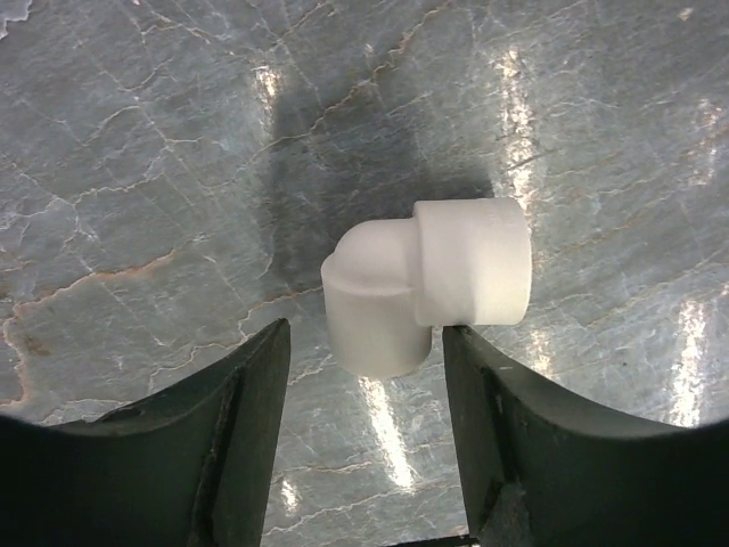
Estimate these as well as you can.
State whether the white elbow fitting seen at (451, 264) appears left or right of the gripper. right
